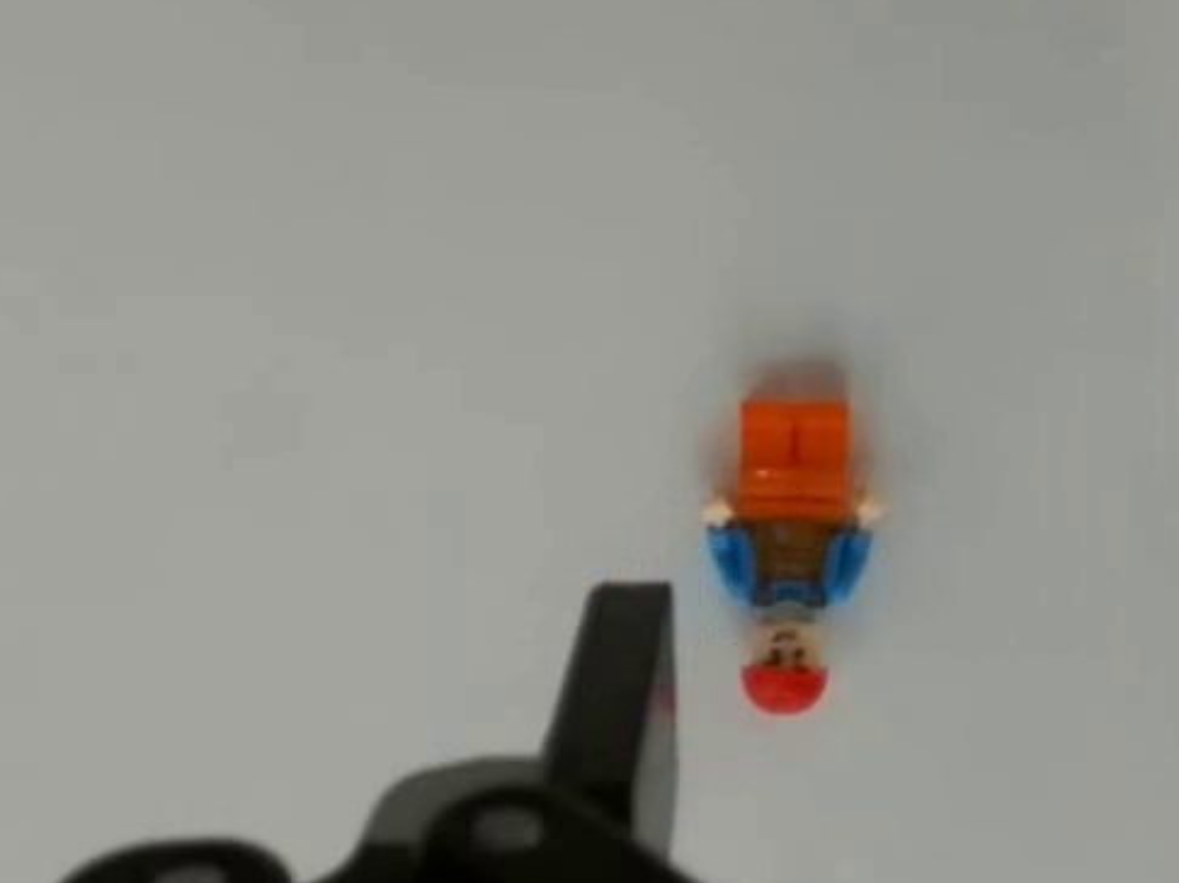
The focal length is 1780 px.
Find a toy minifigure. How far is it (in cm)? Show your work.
Location: (787, 525)
Edges: (747, 654), (831, 401)
Size in the image = √((831 − 747)² + (654 − 401)²) = 267 px
True size ≈ 3.8 cm
Distance from the camera = focal length × true size ÷ size in the image = 1780 × 3.8 ÷ 267 = 25.3 cm
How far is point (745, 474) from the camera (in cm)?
24.9
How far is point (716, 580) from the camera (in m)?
0.26
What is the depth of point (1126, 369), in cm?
25.9
